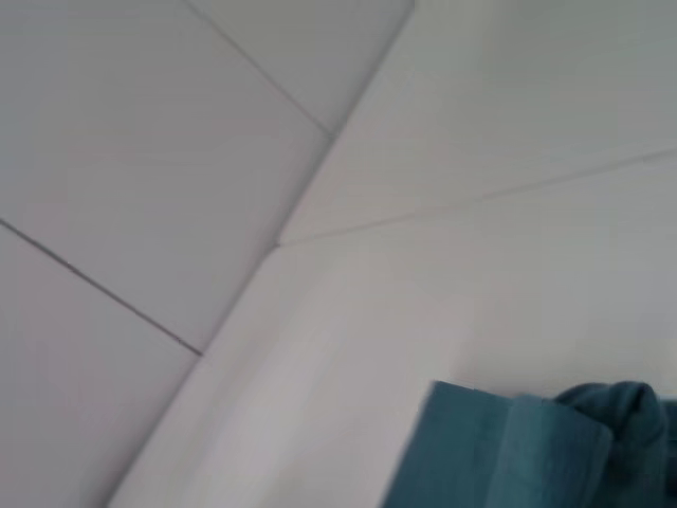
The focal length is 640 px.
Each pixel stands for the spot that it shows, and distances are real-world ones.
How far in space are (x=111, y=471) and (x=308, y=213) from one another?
15.95 inches

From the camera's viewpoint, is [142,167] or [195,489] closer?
[195,489]

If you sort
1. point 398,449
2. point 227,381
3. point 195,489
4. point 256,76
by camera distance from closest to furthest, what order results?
point 398,449, point 195,489, point 227,381, point 256,76

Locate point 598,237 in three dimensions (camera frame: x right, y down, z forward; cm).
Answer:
(16.2, -1.3, 41.3)

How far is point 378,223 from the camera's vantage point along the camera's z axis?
0.679 metres

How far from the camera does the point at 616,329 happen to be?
35.7 cm

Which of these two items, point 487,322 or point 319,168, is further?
point 319,168

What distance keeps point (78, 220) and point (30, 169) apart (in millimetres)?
77

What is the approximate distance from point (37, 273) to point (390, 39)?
0.644 m

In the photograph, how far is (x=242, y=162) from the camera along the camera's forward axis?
89.5 cm

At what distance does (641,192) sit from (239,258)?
584mm

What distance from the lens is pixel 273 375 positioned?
647 millimetres

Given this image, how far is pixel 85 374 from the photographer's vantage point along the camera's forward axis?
0.774 metres

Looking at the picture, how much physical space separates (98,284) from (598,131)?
0.588 m

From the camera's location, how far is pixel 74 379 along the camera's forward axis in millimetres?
767

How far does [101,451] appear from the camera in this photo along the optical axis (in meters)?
0.781

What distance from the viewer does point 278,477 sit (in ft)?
1.721

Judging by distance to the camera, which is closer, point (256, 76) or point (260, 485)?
point (260, 485)

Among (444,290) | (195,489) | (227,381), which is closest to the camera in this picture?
(444,290)

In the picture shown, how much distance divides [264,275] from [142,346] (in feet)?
0.580

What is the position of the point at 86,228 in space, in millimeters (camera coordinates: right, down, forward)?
(-311, -35, 779)

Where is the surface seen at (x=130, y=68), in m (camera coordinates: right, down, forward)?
(-0.268, -0.238, 0.813)

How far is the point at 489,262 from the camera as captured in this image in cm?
48.4
